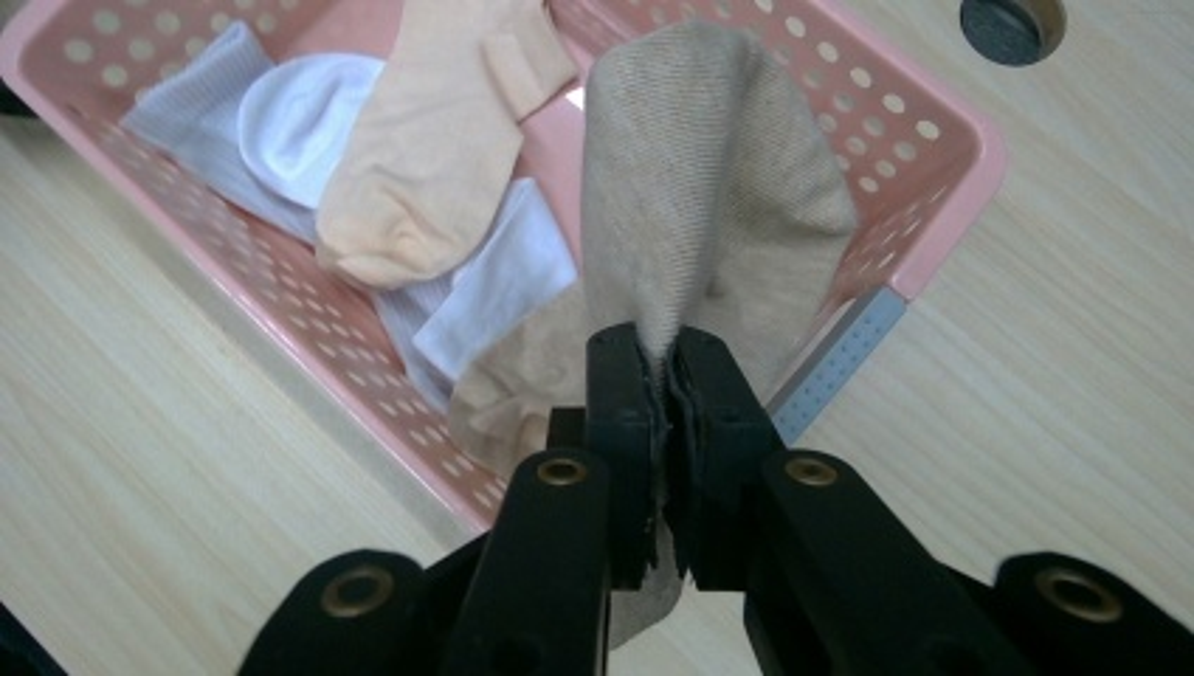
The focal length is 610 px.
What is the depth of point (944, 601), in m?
0.051
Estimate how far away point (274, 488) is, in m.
0.275
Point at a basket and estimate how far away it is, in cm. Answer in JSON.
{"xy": [94, 49], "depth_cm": 23.4}
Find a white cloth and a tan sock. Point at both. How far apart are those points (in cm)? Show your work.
White cloth: at (305, 99), depth ≈ 28.4 cm
Tan sock: at (480, 63), depth ≈ 28.7 cm
Difference in the image plane ≈ 8.3 cm
Depth difference = 28.7 - 28.4 = 0.3 cm
Distance = √(difference in the image plane² + depth difference²) = √(8.3² + 0.3²) = 8.3 cm
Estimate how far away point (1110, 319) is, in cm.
27.3
